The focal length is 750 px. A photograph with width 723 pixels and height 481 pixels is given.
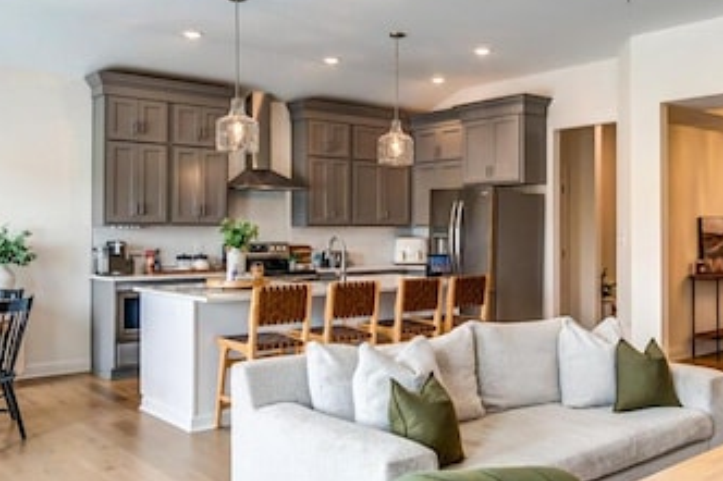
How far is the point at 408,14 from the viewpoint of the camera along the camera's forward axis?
543 cm

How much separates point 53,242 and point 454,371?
180 inches

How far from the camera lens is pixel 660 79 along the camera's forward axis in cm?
570

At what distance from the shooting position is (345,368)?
323 cm

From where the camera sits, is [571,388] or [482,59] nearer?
[571,388]

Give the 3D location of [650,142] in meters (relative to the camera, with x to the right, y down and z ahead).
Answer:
(2.33, -0.79, 5.78)

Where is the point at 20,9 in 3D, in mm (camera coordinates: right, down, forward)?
(-2417, -1659, 5565)

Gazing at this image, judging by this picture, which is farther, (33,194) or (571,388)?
(33,194)

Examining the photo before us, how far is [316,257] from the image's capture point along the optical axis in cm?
825

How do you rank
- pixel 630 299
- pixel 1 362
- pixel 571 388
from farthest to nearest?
pixel 630 299, pixel 1 362, pixel 571 388

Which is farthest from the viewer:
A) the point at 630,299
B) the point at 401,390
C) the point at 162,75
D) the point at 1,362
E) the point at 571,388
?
the point at 162,75

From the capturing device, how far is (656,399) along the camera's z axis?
3.57 meters

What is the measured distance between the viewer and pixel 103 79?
6738 millimetres

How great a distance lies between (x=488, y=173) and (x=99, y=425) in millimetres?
4289

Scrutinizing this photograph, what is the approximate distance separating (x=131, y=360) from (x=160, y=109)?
2.26 metres

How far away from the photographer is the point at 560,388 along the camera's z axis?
12.6 ft

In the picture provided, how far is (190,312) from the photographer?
16.5 ft

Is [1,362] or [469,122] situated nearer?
[1,362]

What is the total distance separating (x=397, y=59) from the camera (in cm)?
690

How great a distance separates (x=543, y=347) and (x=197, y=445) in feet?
7.21

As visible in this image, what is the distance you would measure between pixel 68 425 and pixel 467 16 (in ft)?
13.0

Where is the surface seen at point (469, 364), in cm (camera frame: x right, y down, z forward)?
(53, 60, 360)

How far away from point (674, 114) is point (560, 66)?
4.47 ft
